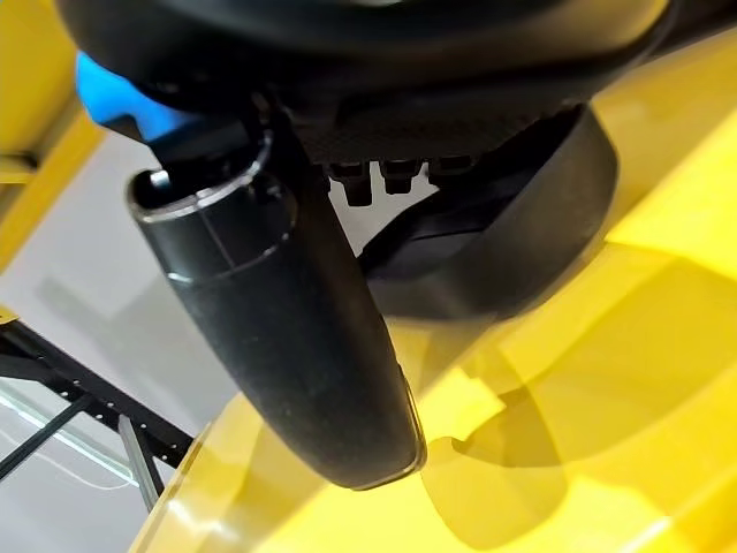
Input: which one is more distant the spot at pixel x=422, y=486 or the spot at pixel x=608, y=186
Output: Looks like the spot at pixel x=608, y=186.
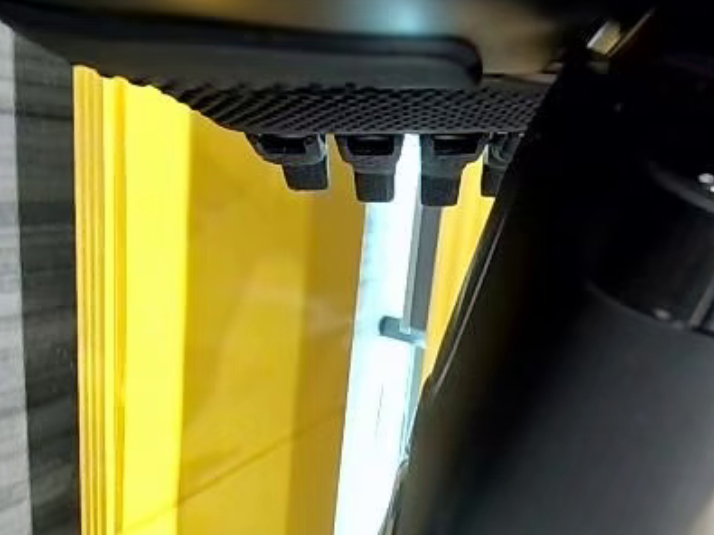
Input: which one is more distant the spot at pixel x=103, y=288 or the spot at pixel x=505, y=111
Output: Looks like the spot at pixel x=103, y=288.
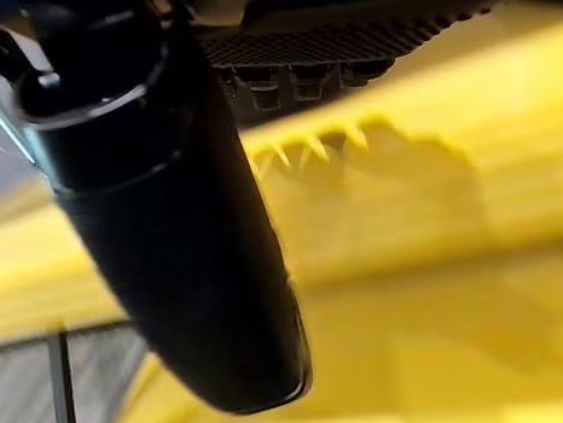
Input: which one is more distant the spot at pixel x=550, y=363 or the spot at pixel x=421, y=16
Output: Looks like the spot at pixel x=550, y=363.
